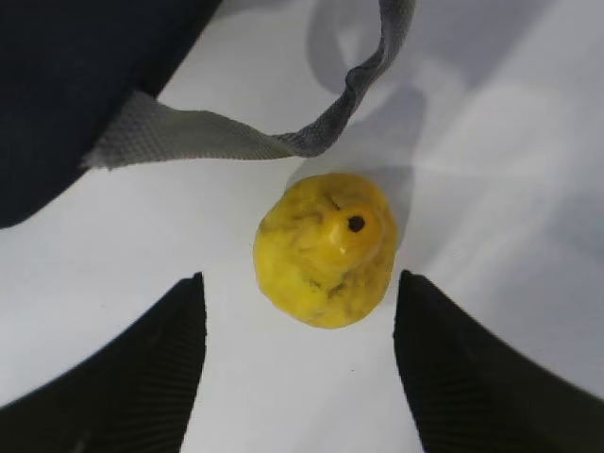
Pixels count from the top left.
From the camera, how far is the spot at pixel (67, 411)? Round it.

6 centimetres

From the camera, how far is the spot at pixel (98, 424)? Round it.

6 centimetres

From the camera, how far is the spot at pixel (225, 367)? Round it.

26 centimetres

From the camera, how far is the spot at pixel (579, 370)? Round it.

24 centimetres

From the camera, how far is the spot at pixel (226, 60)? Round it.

26 centimetres

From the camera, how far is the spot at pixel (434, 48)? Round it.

25 centimetres

